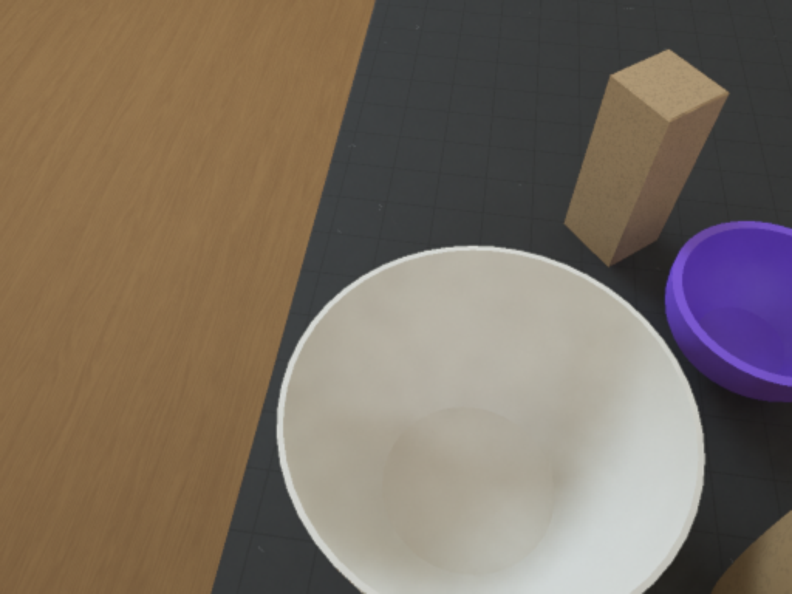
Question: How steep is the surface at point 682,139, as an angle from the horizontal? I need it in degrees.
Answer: 90

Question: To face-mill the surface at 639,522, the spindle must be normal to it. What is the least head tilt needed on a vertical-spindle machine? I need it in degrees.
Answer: 68

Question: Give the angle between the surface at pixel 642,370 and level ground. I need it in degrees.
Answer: 75

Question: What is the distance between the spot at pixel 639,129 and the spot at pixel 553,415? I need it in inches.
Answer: 5

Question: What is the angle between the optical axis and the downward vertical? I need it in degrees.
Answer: 35

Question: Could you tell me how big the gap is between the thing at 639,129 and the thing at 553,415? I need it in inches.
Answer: 3

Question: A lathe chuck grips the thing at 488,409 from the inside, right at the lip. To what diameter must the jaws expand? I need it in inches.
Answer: 5

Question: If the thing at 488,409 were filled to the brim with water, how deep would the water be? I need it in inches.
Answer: 3

